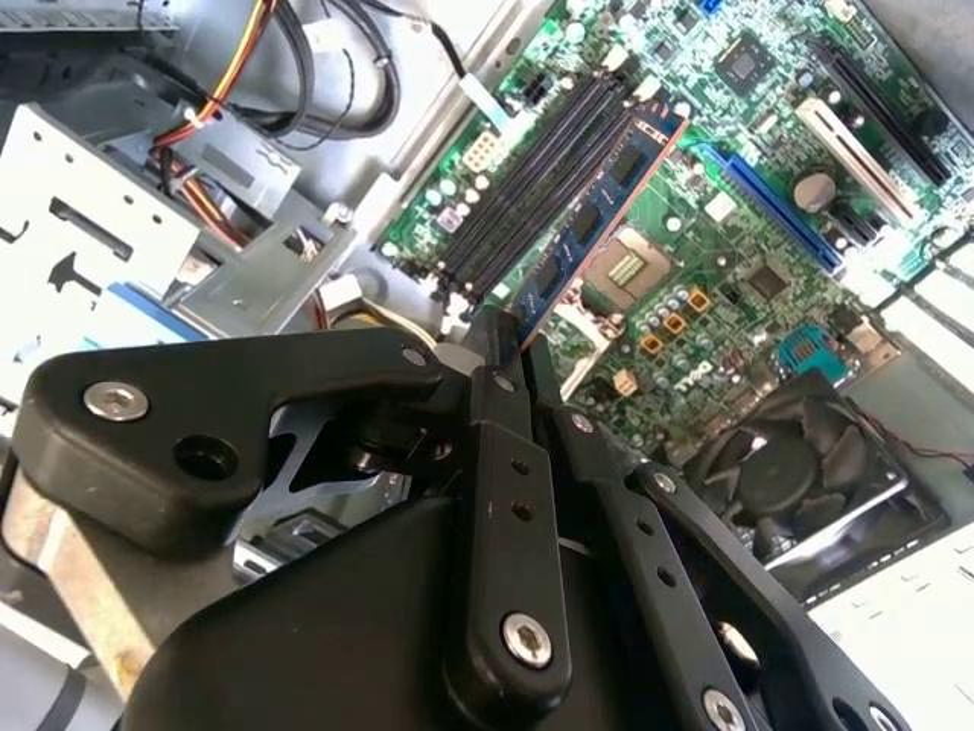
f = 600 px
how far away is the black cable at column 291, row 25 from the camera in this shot I'd say 275 millimeters.
